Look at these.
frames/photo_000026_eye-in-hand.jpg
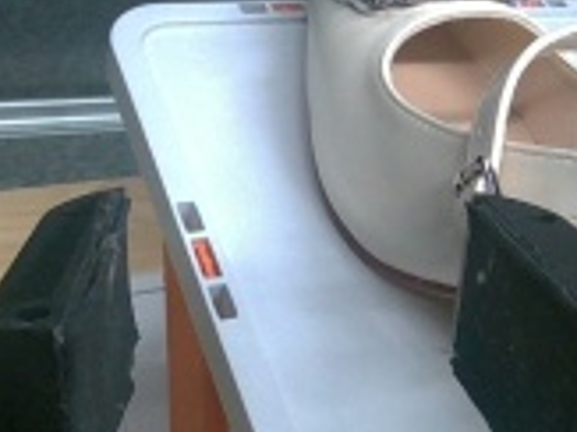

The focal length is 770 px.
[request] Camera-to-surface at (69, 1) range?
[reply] 58 in
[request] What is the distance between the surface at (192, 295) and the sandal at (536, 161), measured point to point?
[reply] 3 in
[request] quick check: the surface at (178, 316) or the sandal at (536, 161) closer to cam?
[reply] The sandal at (536, 161)
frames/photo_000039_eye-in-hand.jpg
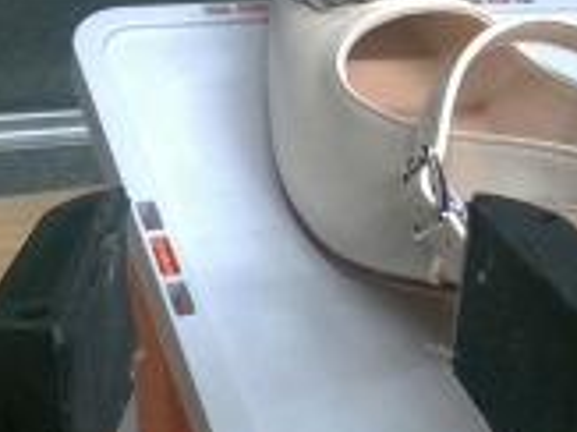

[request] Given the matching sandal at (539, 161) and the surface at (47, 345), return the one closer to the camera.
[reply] The surface at (47, 345)
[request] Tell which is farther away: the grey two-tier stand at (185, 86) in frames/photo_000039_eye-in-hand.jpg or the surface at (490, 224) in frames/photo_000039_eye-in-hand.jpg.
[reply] The grey two-tier stand at (185, 86) in frames/photo_000039_eye-in-hand.jpg
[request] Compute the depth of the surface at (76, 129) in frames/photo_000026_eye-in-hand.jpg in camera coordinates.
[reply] 50 in
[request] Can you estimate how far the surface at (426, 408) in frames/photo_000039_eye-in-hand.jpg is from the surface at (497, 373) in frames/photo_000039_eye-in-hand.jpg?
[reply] 4 in
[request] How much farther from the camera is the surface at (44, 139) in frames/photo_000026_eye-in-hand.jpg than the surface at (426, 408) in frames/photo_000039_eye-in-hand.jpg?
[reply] 41 in
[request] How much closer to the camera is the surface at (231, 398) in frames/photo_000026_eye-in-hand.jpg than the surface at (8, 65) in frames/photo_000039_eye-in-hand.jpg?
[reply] 46 in
